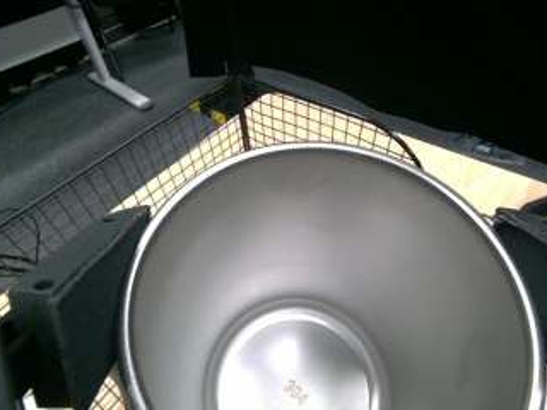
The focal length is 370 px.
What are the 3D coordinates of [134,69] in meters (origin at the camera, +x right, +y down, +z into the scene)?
(-0.778, -0.761, 2.101)

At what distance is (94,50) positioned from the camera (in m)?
1.839

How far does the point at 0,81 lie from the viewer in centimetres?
193.3

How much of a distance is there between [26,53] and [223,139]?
1.683m

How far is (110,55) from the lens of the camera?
6.728 ft

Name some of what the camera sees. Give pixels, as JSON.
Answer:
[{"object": "cup", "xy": [329, 282]}]

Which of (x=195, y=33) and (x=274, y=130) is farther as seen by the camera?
(x=195, y=33)

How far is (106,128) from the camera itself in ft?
5.636

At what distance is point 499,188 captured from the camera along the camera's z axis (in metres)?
0.448

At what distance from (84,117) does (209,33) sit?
0.761m

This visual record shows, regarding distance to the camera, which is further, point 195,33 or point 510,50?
point 195,33

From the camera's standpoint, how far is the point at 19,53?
171.0 centimetres

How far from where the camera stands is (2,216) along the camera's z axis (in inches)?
54.22

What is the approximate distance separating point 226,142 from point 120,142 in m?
1.252

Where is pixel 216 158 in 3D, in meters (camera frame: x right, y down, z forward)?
(-0.081, -0.067, 0.531)

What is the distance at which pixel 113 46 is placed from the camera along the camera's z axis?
7.602ft

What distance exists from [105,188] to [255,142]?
1051 mm
